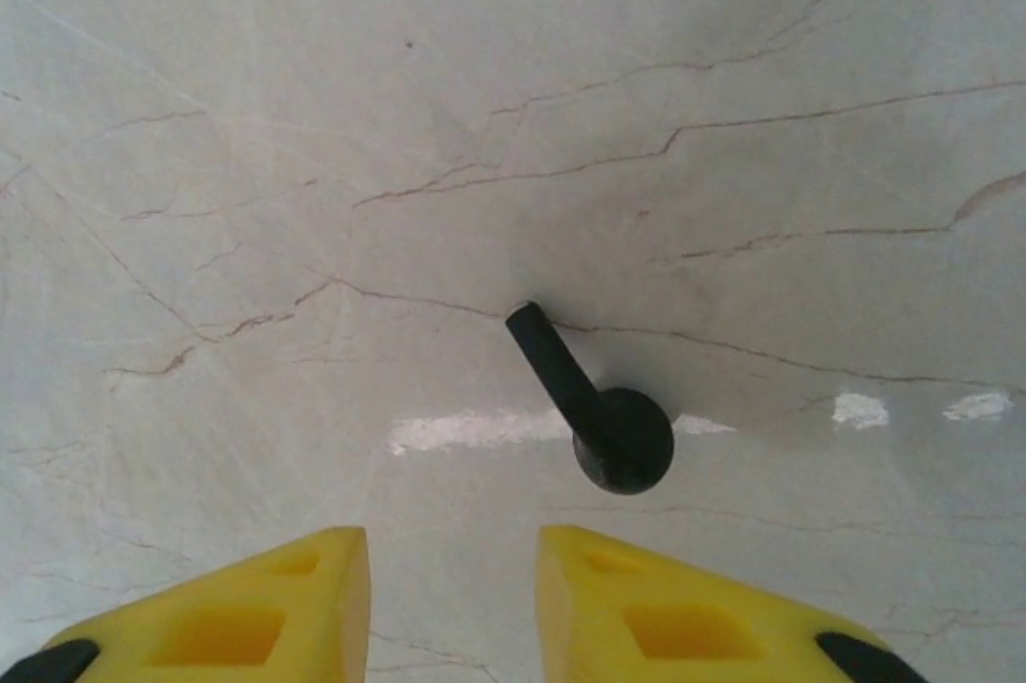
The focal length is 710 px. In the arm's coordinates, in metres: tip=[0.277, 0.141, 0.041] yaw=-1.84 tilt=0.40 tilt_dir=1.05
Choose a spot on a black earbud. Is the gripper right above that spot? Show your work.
Black earbud: pixel (622, 432)
Spot straight below the gripper: (522, 437)
Error right in the picture ≈ 0.017 m
Error up in the picture ≈ 0.010 m
Picture right, in the arm's axes = (cos(yaw), sin(yaw)) = (cos(-1.84), sin(-1.84)) = (-0.266, -0.964)
Picture up, in the arm's axes = (-sin(yaw), cos(yaw)) = (0.964, -0.266)
Move = error right × picture right + error up × picture up = 0.017 × (-0.266, -0.964) + 0.010 × (0.964, -0.266) = (0.005, -0.019) m
New position = tip + move = (0.277, 0.141) + (0.005, -0.019) = (0.282, 0.122) m
Distance to move = √(0.005² + (-0.019)²) = 0.01965 m
Lined up (within 0.02 m)? 0.01965 < 0.02, so yes
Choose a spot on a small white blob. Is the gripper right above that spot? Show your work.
Small white blob: pixel (858, 411)
Spot straight below the gripper: (522, 437)
Error right in the picture ≈ 0.048 m
Error up in the picture ≈ 0.015 m
Picture right, in the arm's axes = (cos(yaw), sin(yaw)) = (cos(-1.84), sin(-1.84)) = (-0.266, -0.964)
Picture up, in the arm's axes = (-sin(yaw), cos(yaw)) = (0.964, -0.266)
Move = error right × picture right + error up × picture up = 0.048 × (-0.266, -0.964) + 0.015 × (0.964, -0.266) = (0.002, -0.050) m
New position = tip + move = (0.277, 0.141) + (0.002, -0.050) = (0.279, 0.091) m
Distance to move = √(0.002² + (-0.050)²) = 0.050 m
Lined up (within 0.02 m)? 0.050 ≥ 0.02, so no
